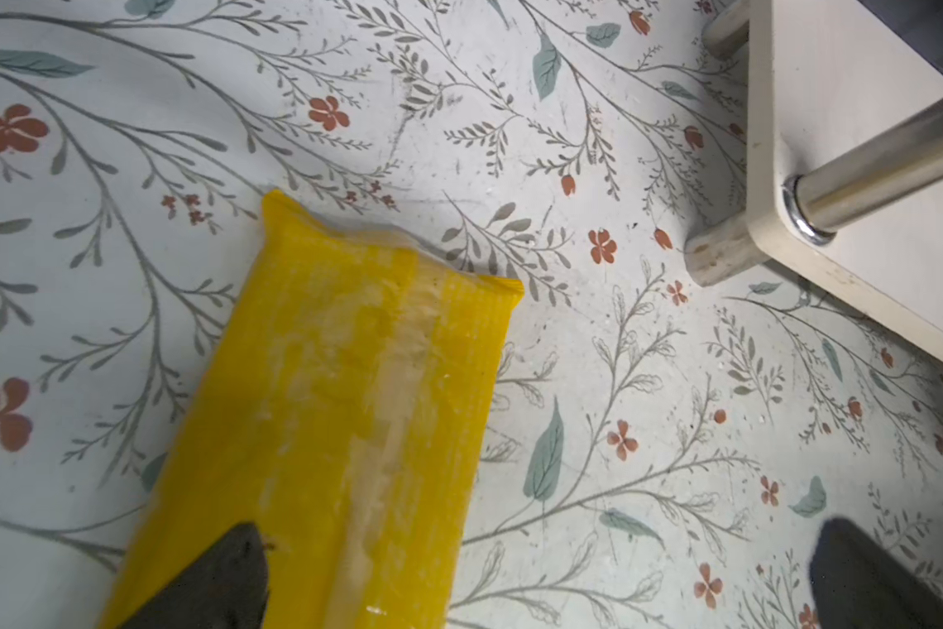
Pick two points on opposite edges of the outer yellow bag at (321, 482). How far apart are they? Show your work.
True size ≈ 7.9 cm
Edge pixels: (181, 429), (460, 536)
Apparent size = sqrt((460 - 181)^2 + (536 - 429)^2) = 299 px
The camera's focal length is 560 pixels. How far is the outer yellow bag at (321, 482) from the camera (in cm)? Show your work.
Depth = focal length * true size / apparent size = 560 * 7.9 / 299 = 14.8 cm
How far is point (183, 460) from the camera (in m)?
0.138
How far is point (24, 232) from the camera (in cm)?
15.4
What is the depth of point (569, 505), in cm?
20.4
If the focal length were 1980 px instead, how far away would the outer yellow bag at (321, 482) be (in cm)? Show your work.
Depth = focal length * true size / apparent size = 1980 * 7.9 / 299 = 52.3 cm
